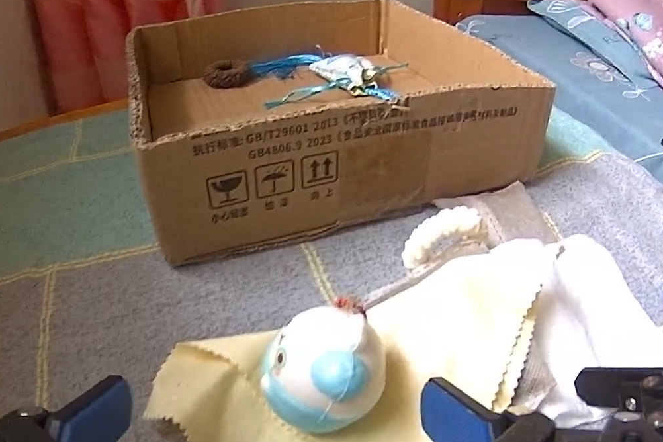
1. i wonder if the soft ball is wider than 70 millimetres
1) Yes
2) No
2) No
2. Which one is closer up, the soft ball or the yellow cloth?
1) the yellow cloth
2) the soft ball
2) the soft ball
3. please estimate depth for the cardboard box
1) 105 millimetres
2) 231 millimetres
2) 231 millimetres
